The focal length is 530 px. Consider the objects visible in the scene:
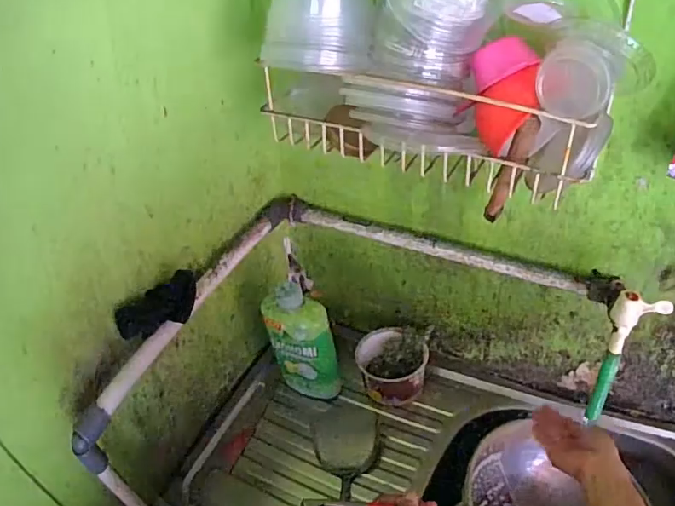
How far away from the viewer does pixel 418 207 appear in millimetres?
657

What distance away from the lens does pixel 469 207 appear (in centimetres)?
61.5

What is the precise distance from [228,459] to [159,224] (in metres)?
0.358

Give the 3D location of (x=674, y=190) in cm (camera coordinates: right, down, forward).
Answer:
(34.4, -6.9, 45.8)

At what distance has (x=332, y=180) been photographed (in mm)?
716

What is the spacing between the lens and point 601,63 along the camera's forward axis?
35.2 centimetres

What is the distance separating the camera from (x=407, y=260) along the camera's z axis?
0.727 metres

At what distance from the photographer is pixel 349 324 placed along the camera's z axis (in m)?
0.920

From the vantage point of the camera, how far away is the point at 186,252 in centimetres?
64.0

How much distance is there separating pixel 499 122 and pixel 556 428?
1.279 feet

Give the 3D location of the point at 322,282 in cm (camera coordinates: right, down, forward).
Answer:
(-2.5, 4.8, 86.1)

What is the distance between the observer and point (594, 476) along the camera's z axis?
18.36 inches

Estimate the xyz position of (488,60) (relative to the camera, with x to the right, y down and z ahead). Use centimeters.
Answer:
(12.7, -17.4, 43.3)

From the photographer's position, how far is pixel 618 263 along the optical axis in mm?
543

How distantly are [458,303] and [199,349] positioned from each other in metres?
0.375
